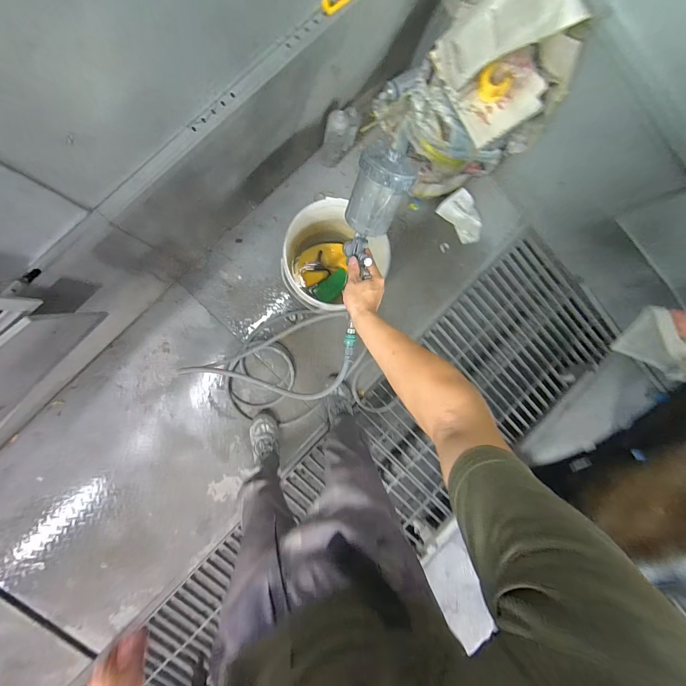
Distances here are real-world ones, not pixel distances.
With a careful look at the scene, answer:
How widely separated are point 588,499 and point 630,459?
12.0 cm

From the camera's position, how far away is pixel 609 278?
121.7 cm

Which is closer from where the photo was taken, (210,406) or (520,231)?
(210,406)

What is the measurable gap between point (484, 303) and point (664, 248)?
554 mm

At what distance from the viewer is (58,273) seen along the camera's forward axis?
1.975ft

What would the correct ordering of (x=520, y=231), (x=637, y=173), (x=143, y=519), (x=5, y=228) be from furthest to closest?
(x=520, y=231), (x=143, y=519), (x=637, y=173), (x=5, y=228)

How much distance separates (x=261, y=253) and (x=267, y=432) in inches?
26.40

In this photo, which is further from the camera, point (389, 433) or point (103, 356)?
point (389, 433)

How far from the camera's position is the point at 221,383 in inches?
45.84

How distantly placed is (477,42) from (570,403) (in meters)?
1.357

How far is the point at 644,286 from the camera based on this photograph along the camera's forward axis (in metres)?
1.110

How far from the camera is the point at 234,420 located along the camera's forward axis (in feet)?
3.827

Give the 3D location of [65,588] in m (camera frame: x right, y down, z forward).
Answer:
(-0.945, 0.835, 1.061)

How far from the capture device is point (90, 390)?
3.518 feet

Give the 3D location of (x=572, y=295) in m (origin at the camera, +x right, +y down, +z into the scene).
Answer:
(1.020, -0.211, 1.386)

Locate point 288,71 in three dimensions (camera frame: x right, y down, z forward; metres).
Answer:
(-0.117, -0.585, 0.672)

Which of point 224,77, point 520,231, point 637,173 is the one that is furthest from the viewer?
point 520,231

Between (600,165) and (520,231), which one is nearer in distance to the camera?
(600,165)

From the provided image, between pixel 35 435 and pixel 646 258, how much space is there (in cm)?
212.1

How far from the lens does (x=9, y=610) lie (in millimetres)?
1031

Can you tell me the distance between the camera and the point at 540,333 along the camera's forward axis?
1386mm

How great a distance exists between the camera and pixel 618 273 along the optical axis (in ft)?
3.846

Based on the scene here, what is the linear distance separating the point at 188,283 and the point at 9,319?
64.8 cm
